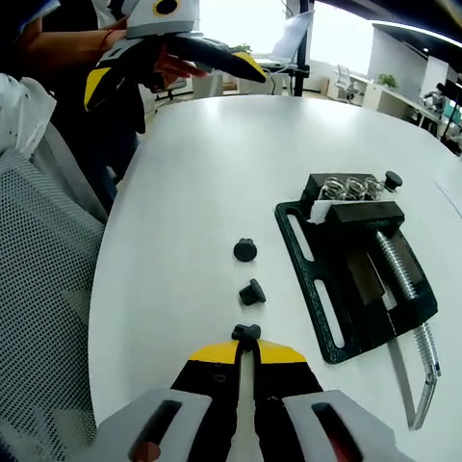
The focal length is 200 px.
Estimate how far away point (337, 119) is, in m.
0.395
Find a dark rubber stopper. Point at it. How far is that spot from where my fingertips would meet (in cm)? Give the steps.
Where the fingertips would meet: at (248, 337), depth ≈ 12.5 cm
Dark rubber stopper: at (250, 294), depth ≈ 13.9 cm
Forward = object depth − fingertip depth = 13.9 − 12.5 = 1.4 cm
Right of the fingertips ≈ 0.2 cm
Down from the fingertips ≈ -2.7 cm
Total distance = √(forward² + right² + down²) = √(1.4² + 0.2² + (-2.7)²) = 3.0 cm
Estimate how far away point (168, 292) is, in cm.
14.9
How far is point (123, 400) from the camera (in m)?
0.096
